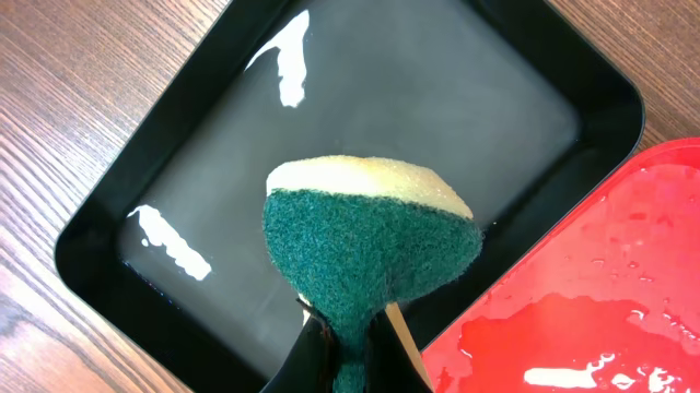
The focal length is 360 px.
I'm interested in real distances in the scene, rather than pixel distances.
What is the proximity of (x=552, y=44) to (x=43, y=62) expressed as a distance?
0.291m

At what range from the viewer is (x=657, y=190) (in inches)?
7.94

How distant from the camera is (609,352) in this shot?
220 millimetres

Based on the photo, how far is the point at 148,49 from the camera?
21.1 centimetres

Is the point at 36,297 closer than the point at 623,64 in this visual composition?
No

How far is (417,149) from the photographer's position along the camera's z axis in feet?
0.680

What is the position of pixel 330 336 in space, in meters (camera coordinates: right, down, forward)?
(-0.005, 0.031, 0.080)

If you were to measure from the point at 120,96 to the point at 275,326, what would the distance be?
174mm

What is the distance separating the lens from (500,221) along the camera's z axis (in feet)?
0.685

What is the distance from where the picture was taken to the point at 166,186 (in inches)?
8.72

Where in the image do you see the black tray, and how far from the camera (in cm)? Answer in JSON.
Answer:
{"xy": [439, 98], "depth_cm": 20.2}

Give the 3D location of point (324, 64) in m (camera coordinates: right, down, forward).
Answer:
(-0.015, -0.076, 0.203)

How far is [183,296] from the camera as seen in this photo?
232mm

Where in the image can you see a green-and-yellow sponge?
(366, 236)

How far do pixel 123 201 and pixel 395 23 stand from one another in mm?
190

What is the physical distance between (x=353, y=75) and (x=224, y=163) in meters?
0.094

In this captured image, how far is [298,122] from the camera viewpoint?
21.0 centimetres

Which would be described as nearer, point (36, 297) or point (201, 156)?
point (201, 156)

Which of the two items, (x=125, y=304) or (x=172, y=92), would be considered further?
(x=125, y=304)
